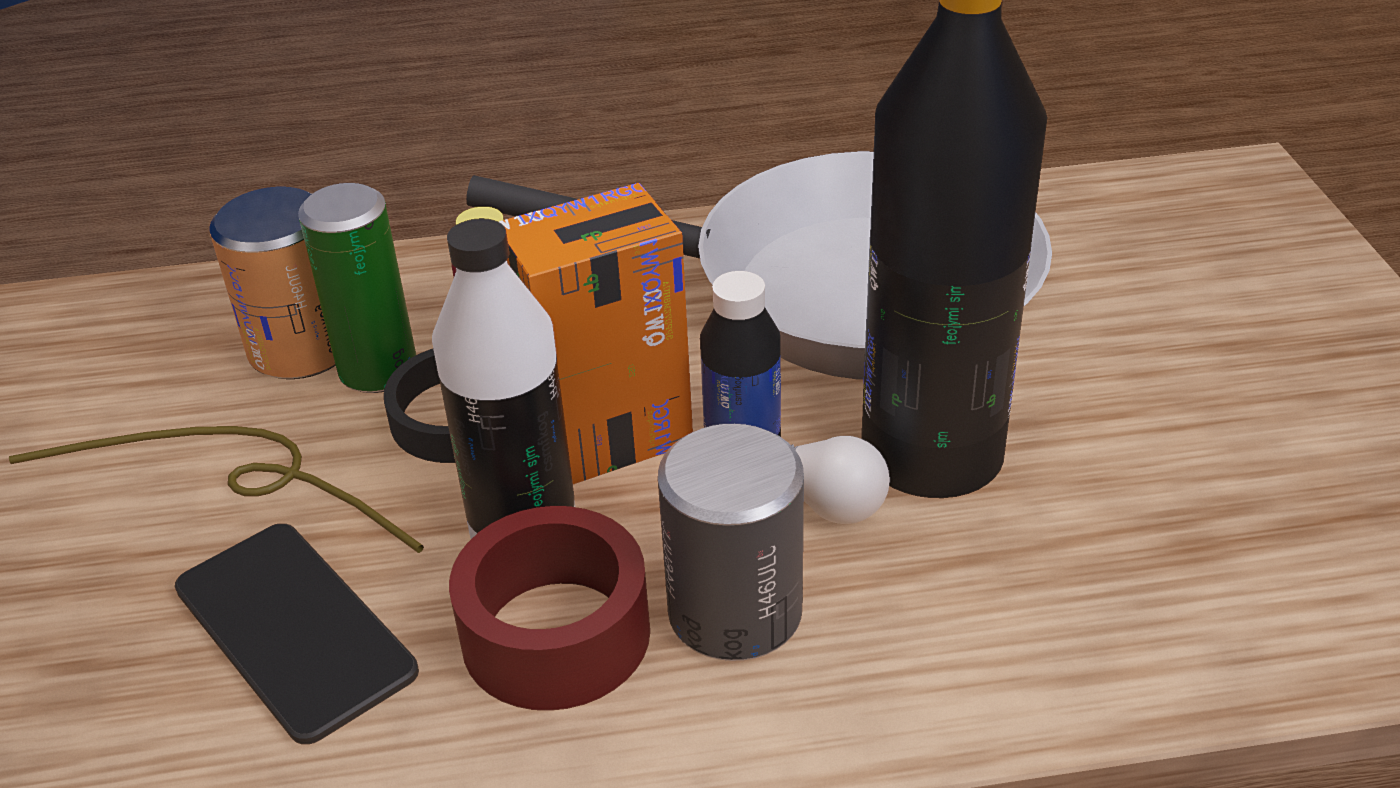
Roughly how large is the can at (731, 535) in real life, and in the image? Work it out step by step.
Actual size ≈ 12.6 cm
Endpoints: (731, 424), (731, 660)
Size in pixels = 660 − 424 = 236 px
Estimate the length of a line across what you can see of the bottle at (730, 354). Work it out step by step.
Actual size ≈ 4.7 cm
Endpoints: (700, 354), (780, 354)
Size in pixels = 780 − 700 = 80 px
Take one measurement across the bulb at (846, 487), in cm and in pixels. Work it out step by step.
Actual size ≈ 4.9 cm
Endpoints: (835, 437), (854, 522)
Size in pixels = √((854 − 835)² + (522 − 437)²) = 87 px
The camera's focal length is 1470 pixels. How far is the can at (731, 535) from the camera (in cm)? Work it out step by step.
Depth = focal length × actual size ÷ size in pixels = 1470 × 12.6 ÷ 236 = 78.5 cm
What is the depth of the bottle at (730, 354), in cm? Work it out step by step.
Depth = focal length × actual size ÷ size in pixels = 1470 × 4.7 ÷ 80 = 86.4 cm
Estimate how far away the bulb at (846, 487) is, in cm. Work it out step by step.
Depth = focal length × actual size ÷ size in pixels = 1470 × 4.9 ÷ 87 = 82.8 cm
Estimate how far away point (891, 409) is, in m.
0.848
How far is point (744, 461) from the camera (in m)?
0.744
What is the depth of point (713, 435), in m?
0.760
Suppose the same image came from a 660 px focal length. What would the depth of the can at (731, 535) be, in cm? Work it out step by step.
Depth = focal length × actual size ÷ size in pixels = 660 × 12.6 ÷ 236 = 35.2 cm
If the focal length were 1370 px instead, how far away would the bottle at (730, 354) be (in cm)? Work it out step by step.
Depth = focal length × actual size ÷ size in pixels = 1370 × 4.7 ÷ 80 = 80.5 cm
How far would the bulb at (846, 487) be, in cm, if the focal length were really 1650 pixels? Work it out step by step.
Depth = focal length × actual size ÷ size in pixels = 1650 × 4.9 ÷ 87 = 92.9 cm
